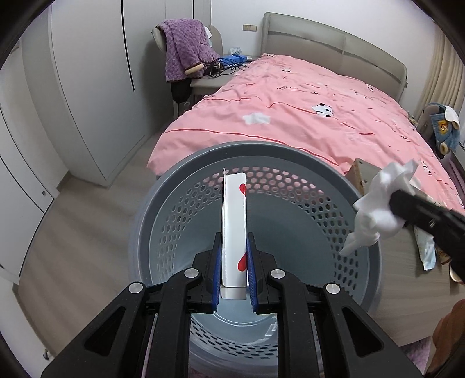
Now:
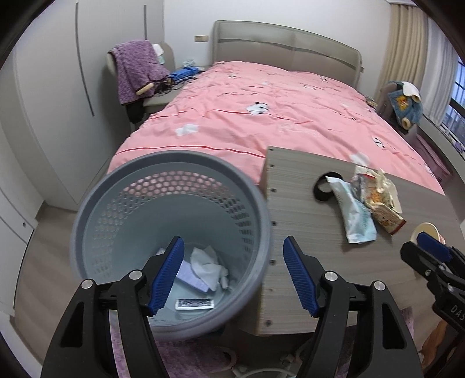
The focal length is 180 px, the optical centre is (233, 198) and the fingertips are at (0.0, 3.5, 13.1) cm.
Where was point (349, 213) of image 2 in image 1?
[426, 242]
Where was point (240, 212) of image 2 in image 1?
[333, 219]
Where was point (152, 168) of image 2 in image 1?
[235, 160]
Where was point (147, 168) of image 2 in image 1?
[231, 160]
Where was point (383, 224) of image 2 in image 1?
[439, 254]
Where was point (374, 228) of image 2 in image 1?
[435, 258]
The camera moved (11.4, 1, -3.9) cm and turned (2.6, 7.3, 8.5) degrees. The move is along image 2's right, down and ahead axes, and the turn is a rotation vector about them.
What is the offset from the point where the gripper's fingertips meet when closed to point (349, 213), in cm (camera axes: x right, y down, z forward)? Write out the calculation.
In image 1: (426, 242)
Lens distortion: too large to triangulate
Depth by eye ≈ 20.8 cm
Right of the camera ≈ 15.9 cm
Down from the camera ≈ 2.0 cm
From the fingertips = (right, down, depth) - fingertips = (15.9, 2.0, 20.8) - (0.0, 3.5, 13.1) = (15.9, -1.5, 7.7) cm
Between the fingers? no
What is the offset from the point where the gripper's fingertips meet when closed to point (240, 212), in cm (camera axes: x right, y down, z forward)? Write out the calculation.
In image 1: (333, 219)
Lens distortion: too large to triangulate
Depth by eye ≈ 26.6 cm
Right of the camera = (x - centre x) · depth / focal length = (240 - 233) · 26.6 / 180 = 1.0 cm
Down from the camera = (y - centre y) · depth / focal length = (212 - 198) · 26.6 / 180 = 2.1 cm
From the fingertips = (right, down, depth) - fingertips = (1.0, 2.1, 26.6) - (0.0, 3.5, 13.1) = (1.0, -1.4, 13.5) cm
Between the fingers? no
